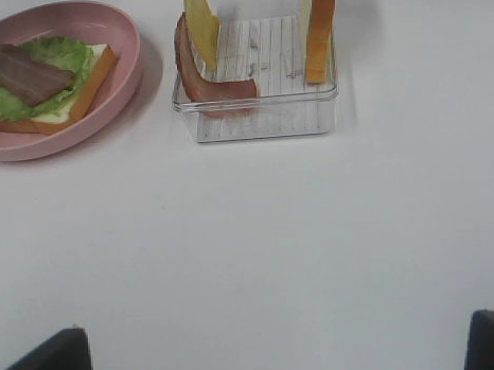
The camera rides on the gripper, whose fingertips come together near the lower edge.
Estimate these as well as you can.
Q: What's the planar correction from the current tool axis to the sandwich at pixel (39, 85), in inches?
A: 7.8 inches left and 0.5 inches up to line up with the sandwich at pixel (39, 85).
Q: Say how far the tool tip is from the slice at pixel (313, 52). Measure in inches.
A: The gap is 14.9 inches.
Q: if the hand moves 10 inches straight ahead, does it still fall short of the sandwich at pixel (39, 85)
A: Yes
